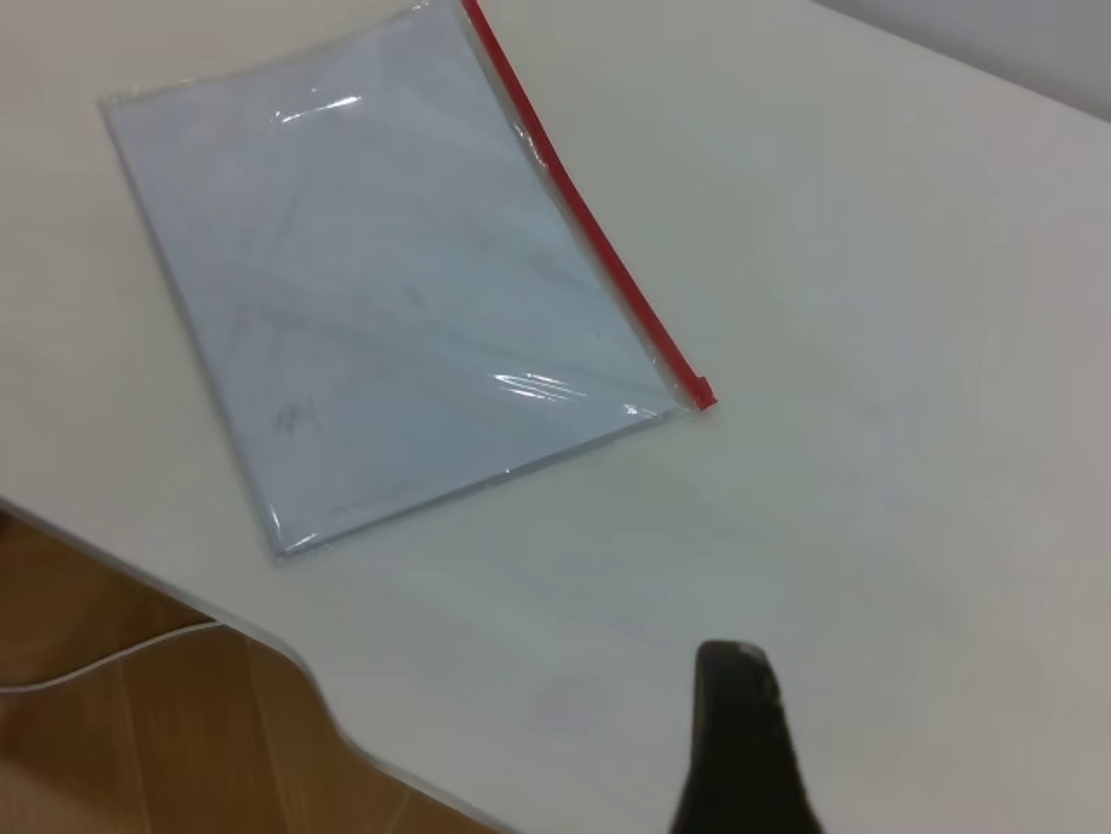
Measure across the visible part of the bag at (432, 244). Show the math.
True size ≈ 23.2 cm
Edge pixels: (193, 339), (576, 188)
Apparent size = √((576 - 193)² + (339 - 188)²) = 412 px
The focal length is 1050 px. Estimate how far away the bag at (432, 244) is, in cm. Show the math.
Depth = focal length × true size / apparent size = 1050 × 23.2 / 412 = 59.1 cm
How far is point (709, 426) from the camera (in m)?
0.547
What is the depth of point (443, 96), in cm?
64.7
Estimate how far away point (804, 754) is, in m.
0.465
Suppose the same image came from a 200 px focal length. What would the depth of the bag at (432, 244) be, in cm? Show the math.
Depth = focal length × true size / apparent size = 200 × 23.2 / 412 = 11.3 cm
